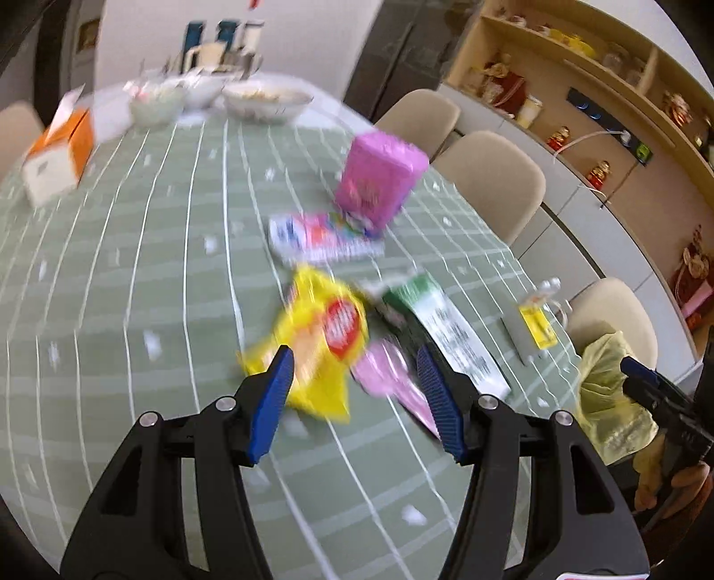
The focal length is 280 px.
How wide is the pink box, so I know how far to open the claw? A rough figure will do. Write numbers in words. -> Seventy-six millimetres.
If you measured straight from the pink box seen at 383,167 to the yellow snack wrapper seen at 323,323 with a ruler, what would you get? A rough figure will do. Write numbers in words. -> One hundred sixty-six millimetres.
